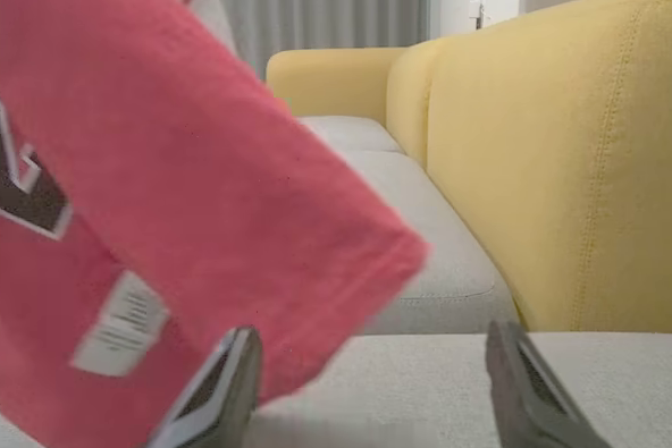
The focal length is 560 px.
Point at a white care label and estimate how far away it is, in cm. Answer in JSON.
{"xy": [124, 332], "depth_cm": 25.0}
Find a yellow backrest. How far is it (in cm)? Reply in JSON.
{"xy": [644, 125], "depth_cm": 54.7}
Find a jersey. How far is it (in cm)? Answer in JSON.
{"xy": [140, 216], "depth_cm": 21.4}
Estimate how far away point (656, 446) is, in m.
0.32
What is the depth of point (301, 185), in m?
0.22
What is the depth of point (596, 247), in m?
0.60
